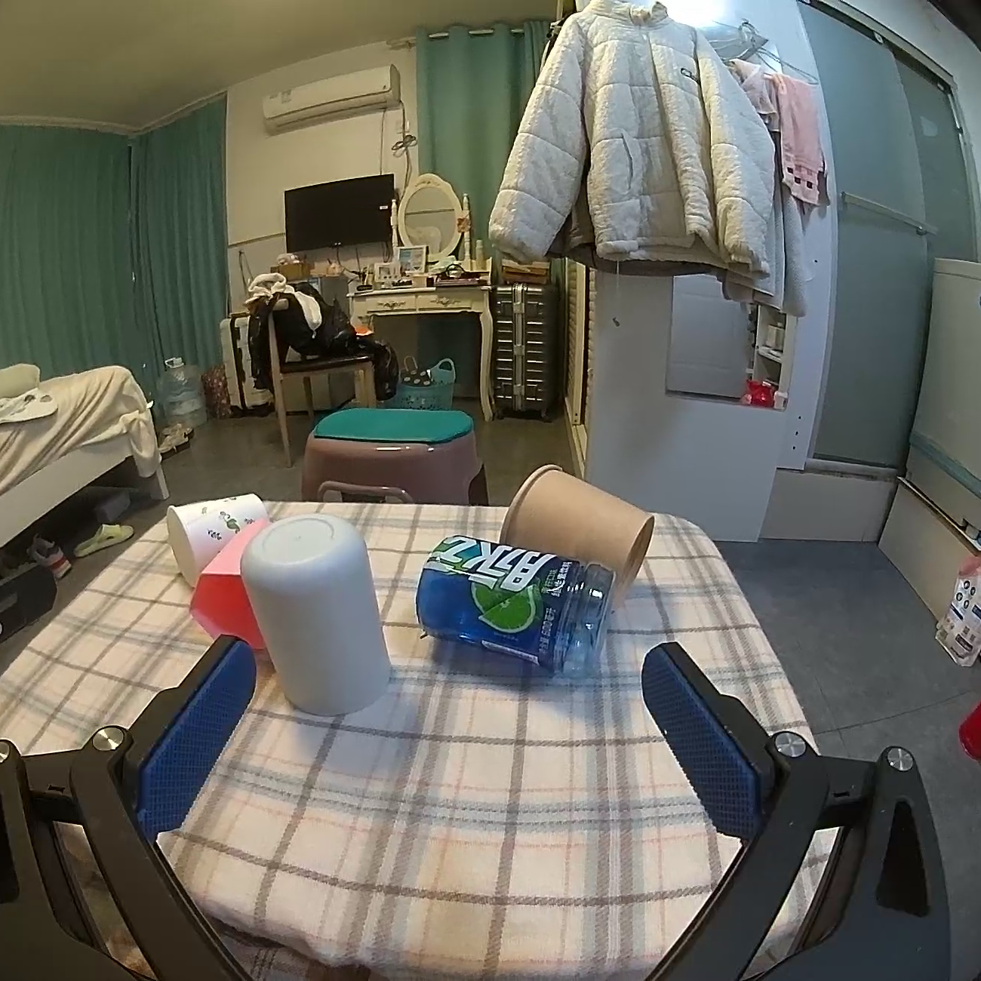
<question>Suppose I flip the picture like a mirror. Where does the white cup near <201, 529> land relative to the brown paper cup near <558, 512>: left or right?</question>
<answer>Right</answer>
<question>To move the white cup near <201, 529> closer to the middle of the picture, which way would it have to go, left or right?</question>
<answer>Right</answer>
